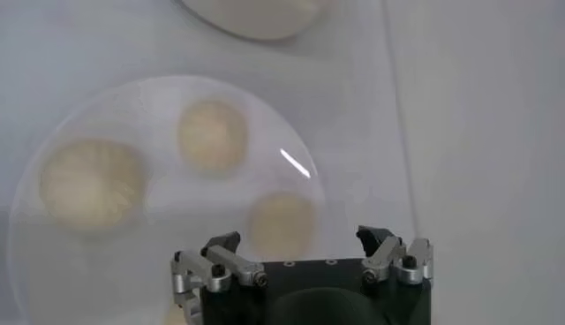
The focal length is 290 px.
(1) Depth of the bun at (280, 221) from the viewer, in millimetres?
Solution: around 374 mm
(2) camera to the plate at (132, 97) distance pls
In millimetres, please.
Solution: around 298 mm
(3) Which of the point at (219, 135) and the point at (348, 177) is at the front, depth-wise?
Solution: the point at (219, 135)
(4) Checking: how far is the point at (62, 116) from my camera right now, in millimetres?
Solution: around 281 mm
